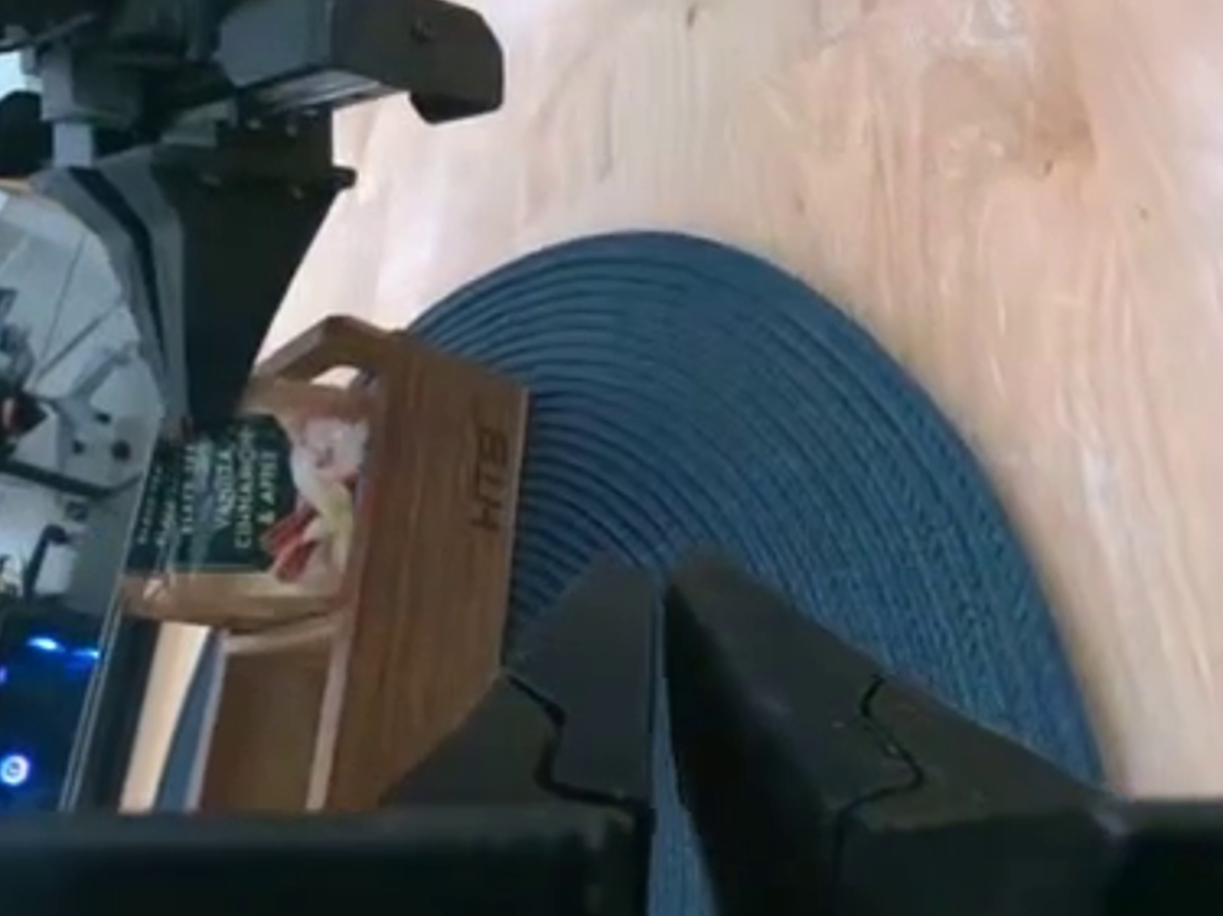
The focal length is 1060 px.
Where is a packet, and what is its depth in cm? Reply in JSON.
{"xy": [249, 510], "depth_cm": 29.3}
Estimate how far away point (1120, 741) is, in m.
0.162
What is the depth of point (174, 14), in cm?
24.6
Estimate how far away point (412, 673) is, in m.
0.272
